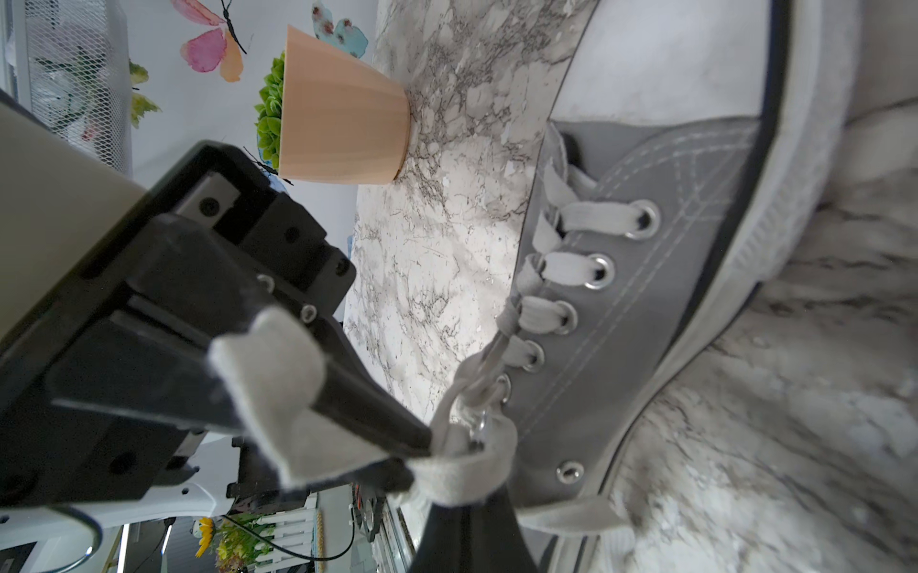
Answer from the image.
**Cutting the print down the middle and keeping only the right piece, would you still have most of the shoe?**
yes

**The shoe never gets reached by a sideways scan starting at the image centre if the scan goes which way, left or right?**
left

